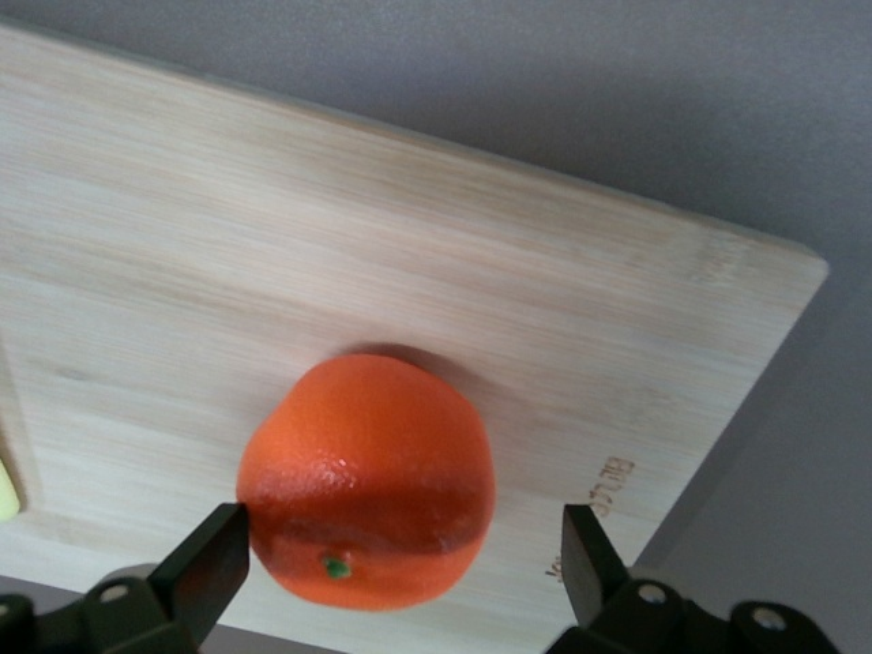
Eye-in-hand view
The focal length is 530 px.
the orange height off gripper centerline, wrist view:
Up 2.8 centimetres.
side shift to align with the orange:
Left 0.8 centimetres.
